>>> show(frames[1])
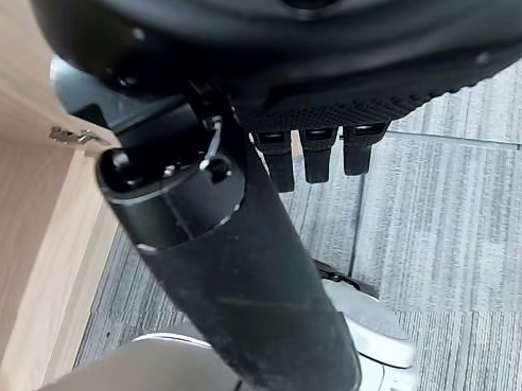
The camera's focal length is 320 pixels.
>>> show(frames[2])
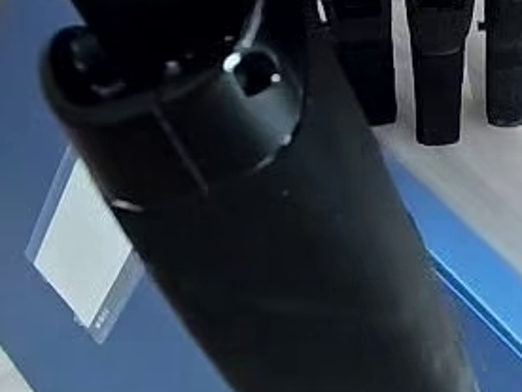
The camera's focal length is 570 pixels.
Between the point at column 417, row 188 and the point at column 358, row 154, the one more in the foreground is the point at column 358, row 154.
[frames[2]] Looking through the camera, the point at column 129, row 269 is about 26.1 centimetres away.
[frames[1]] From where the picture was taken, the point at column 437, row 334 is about 45.8 centimetres away.
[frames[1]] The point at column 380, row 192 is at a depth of 53.2 centimetres.
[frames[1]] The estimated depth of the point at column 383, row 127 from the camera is 9.9 centimetres.
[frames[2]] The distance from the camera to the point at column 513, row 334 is 14.0 centimetres.
